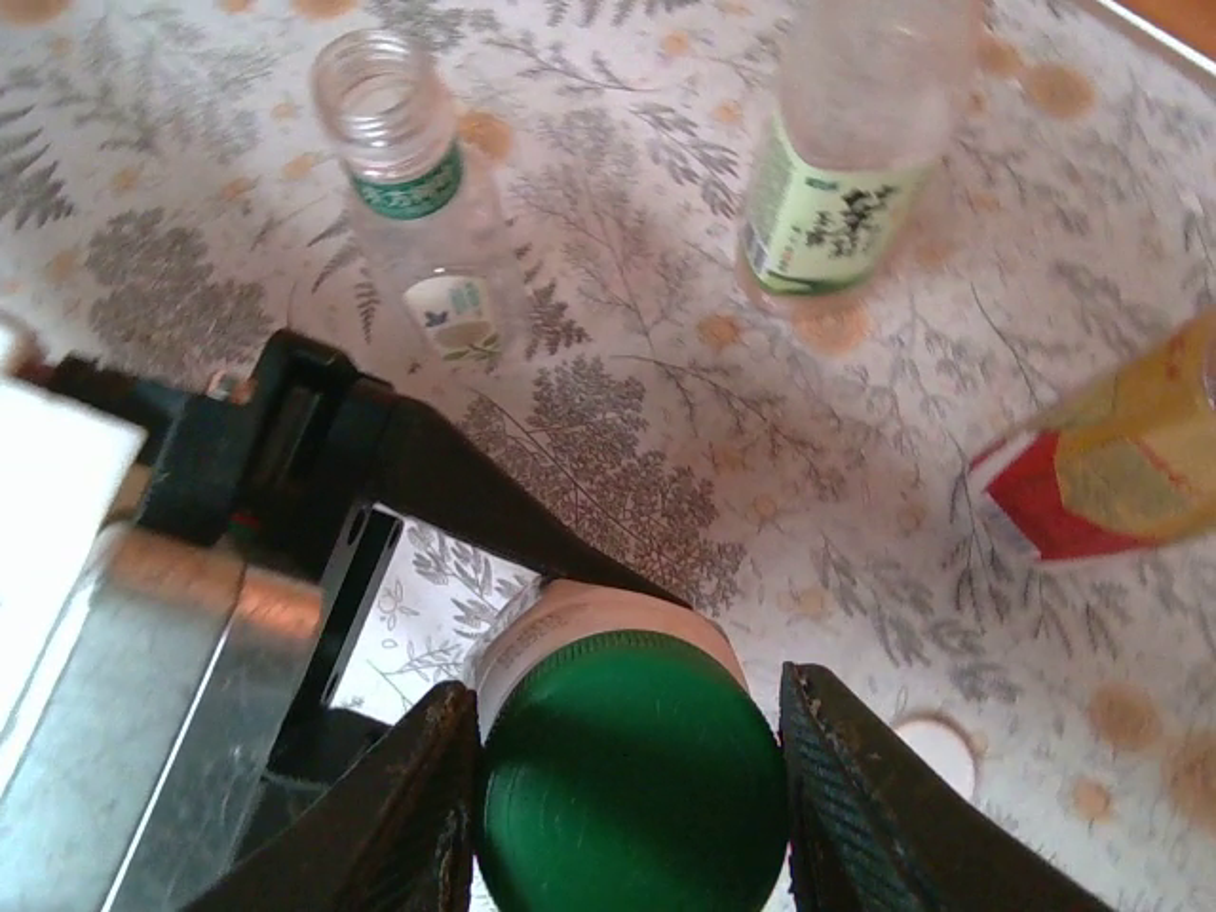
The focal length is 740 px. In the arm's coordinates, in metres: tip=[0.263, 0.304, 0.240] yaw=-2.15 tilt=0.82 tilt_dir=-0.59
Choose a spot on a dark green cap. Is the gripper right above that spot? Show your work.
Dark green cap: pixel (631, 779)
Going straight down, the gripper lands at: (626, 710)
Offset right in the picture ≈ 0.000 m
Offset up in the picture ≈ -0.008 m
Picture right, in the arm's axes = (cos(yaw), sin(yaw)) = (cos(-2.15), sin(-2.15)) = (-0.547, -0.837)
Picture up, in the arm's axes = (-sin(yaw), cos(yaw)) = (0.837, -0.547)
Move = offset right × picture right + offset up × picture up = 0.000 × (-0.547, -0.837) + (-0.008) × (0.837, -0.547) = (-0.007, 0.004) m
New position = tip + move = (0.263, 0.304) + (-0.007, 0.004) = (0.256, 0.308) m
Distance to move = √((-0.007)² + 0.004²) = 0.008 m
Lined up (within 0.02 m)? 0.008 < 0.02, so yes
